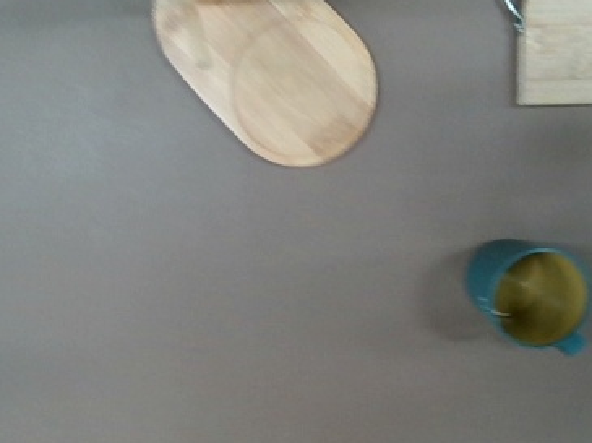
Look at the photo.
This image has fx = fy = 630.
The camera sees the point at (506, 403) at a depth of 597 millimetres.
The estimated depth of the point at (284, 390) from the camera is 604 millimetres.
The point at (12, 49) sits 589 millimetres from the camera.
